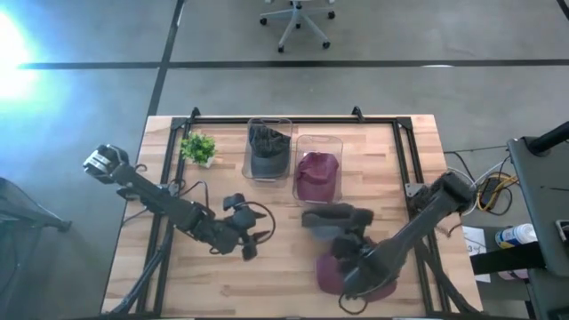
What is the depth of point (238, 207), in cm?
74.6
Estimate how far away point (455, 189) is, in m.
0.654
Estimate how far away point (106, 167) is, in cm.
68.9
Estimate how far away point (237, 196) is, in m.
0.817
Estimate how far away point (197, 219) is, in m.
0.708
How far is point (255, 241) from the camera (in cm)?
77.4
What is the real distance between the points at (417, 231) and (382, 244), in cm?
7.8
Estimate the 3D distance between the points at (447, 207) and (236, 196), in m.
0.533
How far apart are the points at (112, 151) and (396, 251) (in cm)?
70.6
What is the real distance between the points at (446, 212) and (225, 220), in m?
0.528
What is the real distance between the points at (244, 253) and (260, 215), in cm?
12.5
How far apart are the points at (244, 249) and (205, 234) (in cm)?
12.7
